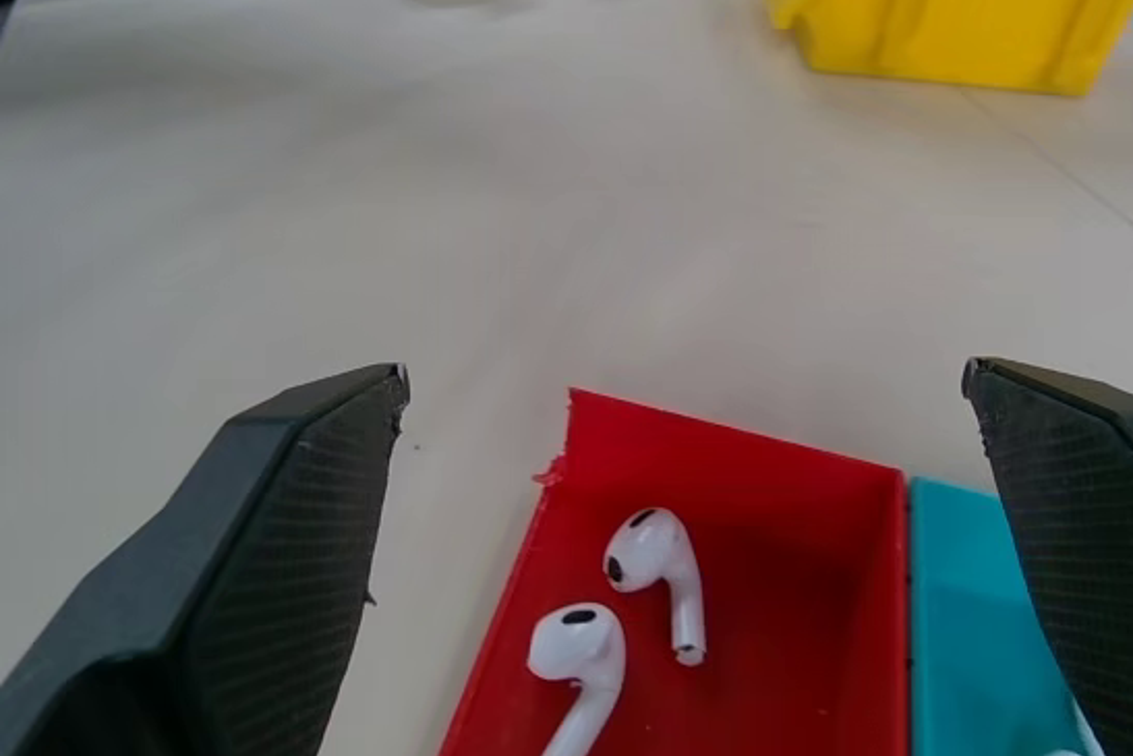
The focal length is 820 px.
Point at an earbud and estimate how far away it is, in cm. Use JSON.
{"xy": [651, 549], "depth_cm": 17.9}
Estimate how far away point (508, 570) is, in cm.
18.4
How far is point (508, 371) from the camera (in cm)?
22.9
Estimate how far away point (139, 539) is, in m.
0.061
